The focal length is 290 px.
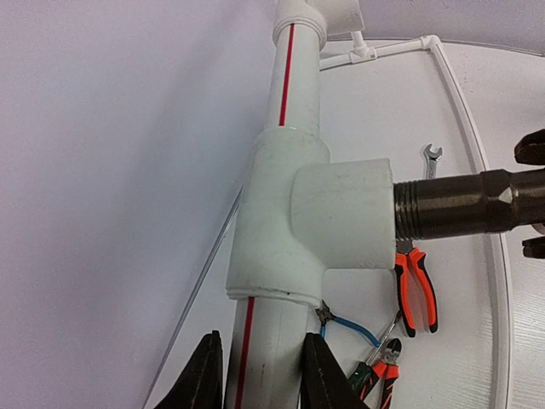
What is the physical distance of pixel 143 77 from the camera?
0.427 m

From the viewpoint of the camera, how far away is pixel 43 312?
0.348 meters

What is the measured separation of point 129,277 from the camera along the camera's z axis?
1.561 ft

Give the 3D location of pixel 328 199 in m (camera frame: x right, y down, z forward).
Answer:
(0.019, 0.000, 0.086)

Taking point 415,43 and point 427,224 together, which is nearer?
point 427,224

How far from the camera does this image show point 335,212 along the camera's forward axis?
8.4 centimetres

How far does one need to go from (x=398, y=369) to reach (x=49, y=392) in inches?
23.61

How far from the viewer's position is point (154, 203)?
0.498 meters

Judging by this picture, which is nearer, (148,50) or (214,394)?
(214,394)

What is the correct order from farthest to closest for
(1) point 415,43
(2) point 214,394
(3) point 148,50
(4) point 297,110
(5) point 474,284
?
(1) point 415,43, (3) point 148,50, (5) point 474,284, (4) point 297,110, (2) point 214,394

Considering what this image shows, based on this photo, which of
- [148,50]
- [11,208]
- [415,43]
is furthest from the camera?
[415,43]

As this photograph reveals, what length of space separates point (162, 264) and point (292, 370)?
0.505 meters

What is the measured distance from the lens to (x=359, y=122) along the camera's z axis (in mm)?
585

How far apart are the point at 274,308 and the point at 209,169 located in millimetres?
525

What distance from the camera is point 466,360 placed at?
0.307 meters

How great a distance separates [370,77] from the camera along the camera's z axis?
2.058 feet

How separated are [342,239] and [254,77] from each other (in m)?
0.631

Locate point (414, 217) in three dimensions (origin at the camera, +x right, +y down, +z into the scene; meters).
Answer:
(0.045, 0.005, 0.078)

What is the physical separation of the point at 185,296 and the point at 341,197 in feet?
1.915

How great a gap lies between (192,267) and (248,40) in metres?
0.521

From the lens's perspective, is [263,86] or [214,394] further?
[263,86]

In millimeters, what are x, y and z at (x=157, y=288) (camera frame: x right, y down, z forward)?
(-211, 176, 531)

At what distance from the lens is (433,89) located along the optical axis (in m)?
0.527
